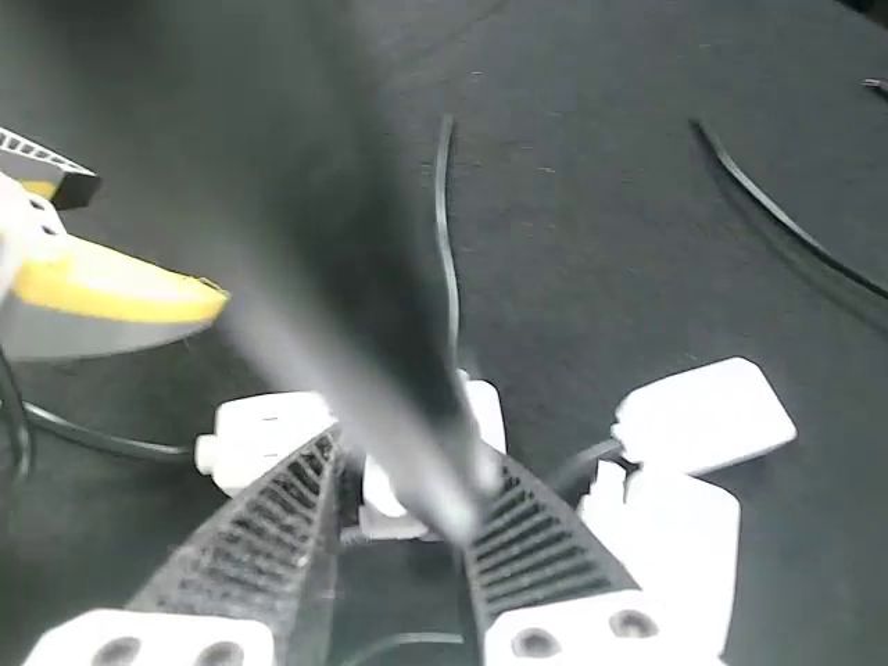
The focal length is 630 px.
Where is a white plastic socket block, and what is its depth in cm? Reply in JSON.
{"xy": [711, 416], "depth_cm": 20.8}
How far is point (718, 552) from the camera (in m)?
0.190
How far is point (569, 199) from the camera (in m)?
0.261
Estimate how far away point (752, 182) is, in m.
0.269
